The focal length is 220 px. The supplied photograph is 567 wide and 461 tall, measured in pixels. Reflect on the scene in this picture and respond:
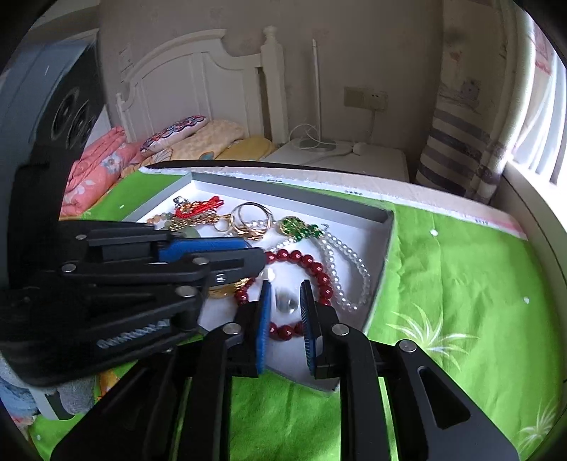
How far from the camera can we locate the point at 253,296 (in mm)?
165

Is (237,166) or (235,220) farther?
(237,166)

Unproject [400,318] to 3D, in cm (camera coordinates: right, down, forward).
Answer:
(8.9, 6.4, 14.2)

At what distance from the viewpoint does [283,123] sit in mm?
903

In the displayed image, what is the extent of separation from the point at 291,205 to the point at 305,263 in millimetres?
89

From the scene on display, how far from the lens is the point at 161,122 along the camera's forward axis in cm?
117.9

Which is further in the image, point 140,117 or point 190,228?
point 140,117

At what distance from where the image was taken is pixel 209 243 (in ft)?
0.42

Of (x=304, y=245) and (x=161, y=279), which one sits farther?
(x=304, y=245)

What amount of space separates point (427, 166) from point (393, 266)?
52.4cm

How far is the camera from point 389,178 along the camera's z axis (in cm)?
60.6

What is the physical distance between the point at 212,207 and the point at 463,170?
2.041 feet

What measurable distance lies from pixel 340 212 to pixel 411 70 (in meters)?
0.82

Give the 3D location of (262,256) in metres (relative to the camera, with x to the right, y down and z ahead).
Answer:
(-0.014, 0.014, 0.135)

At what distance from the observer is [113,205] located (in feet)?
1.09

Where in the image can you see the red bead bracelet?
(312, 264)

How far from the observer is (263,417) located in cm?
10.0

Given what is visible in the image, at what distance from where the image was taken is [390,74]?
61.2 centimetres
